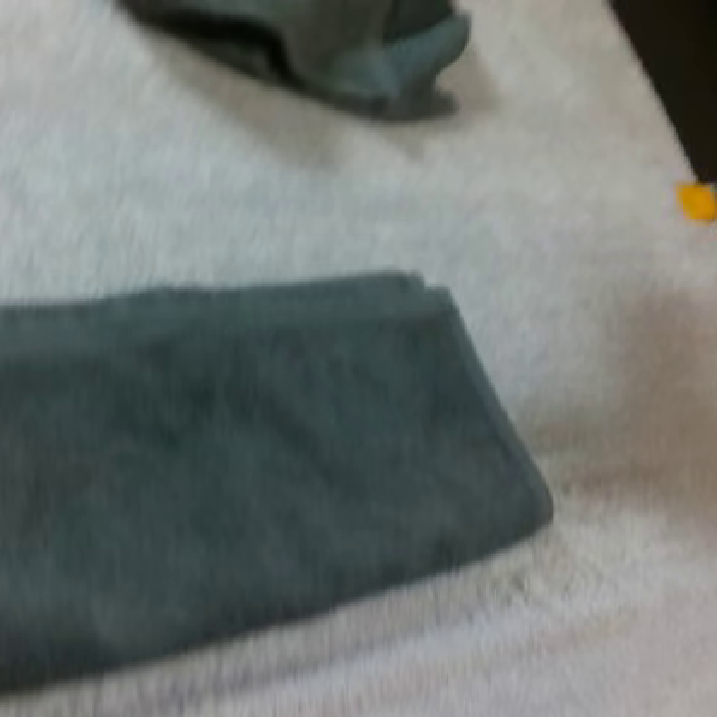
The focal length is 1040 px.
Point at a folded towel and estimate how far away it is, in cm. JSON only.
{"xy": [159, 481], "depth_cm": 31.3}
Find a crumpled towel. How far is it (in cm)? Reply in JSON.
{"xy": [312, 43], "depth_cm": 39.3}
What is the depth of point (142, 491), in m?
0.31
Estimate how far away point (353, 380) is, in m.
0.37
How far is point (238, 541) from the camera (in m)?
0.32
